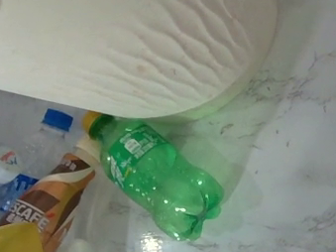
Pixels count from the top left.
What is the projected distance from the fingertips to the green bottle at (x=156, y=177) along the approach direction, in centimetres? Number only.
19.9
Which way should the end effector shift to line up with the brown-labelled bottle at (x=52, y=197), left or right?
left
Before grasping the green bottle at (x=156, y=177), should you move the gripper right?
No
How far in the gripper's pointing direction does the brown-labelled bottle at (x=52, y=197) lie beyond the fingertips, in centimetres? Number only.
21.5
